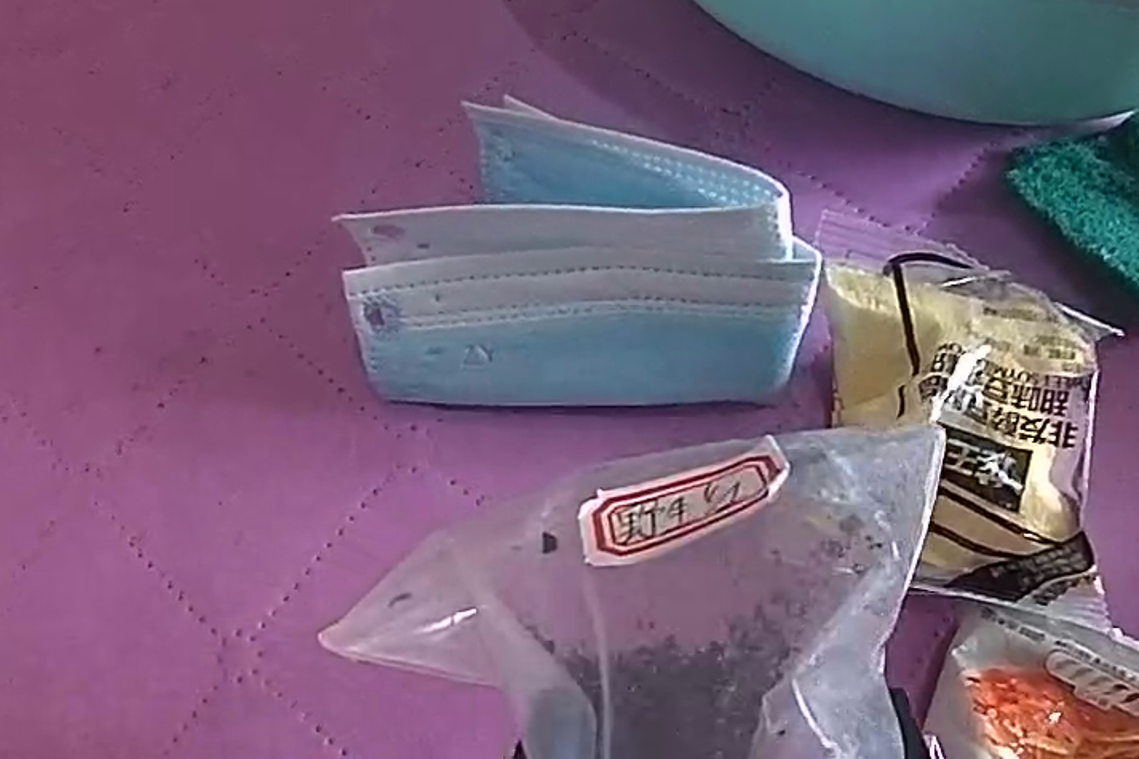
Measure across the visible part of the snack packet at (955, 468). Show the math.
Real span ≈ 7.2 cm
Endpoints: (945, 590), (973, 264)
Apparent span = √((973 − 945)² + (590 − 264)²) = 327 px
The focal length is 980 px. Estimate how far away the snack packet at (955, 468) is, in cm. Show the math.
Depth = focal length × real span / apparent span = 980 × 7.2 / 327 = 21.6 cm
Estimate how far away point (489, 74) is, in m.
0.26
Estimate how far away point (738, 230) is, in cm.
17.8
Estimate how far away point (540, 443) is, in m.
0.22
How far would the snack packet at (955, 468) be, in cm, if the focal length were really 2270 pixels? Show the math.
Depth = focal length × real span / apparent span = 2270 × 7.2 / 327 = 50.0 cm
